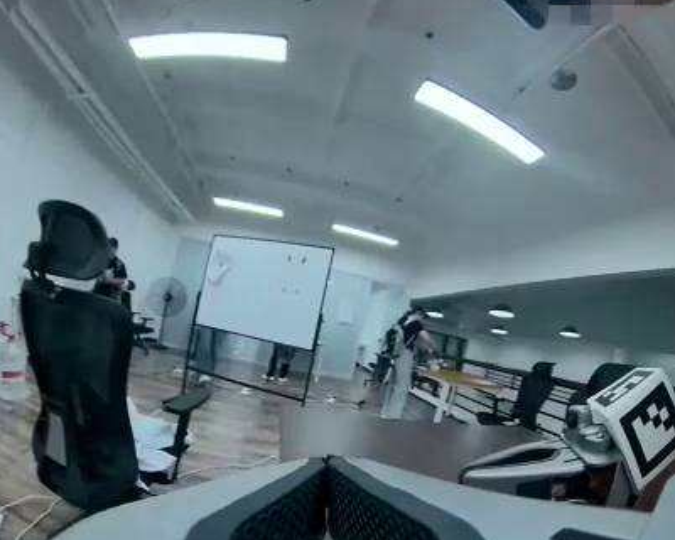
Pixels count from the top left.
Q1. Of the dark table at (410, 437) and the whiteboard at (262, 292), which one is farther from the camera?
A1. the whiteboard

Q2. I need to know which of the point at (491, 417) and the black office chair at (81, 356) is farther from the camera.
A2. the point at (491, 417)

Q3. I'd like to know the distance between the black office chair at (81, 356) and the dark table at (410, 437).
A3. 0.99 m

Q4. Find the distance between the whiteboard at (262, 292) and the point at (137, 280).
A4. 3.31 m

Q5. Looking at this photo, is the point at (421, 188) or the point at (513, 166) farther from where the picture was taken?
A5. the point at (421, 188)

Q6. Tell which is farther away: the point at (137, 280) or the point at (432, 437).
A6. the point at (137, 280)

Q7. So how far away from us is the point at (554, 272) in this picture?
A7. 2.67 m

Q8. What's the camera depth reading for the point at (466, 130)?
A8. 3.00 m

